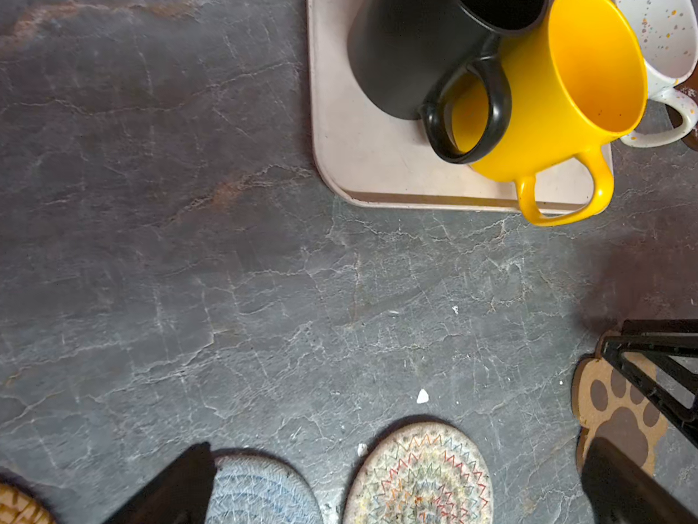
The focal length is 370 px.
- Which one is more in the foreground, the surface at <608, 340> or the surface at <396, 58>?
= surface at <396, 58>
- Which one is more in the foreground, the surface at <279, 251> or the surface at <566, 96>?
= surface at <566, 96>
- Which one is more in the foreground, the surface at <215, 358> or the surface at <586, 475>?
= surface at <586, 475>
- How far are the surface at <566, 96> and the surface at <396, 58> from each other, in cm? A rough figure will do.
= 9
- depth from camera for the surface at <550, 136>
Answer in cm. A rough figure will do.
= 20
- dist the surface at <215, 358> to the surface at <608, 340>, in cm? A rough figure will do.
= 27
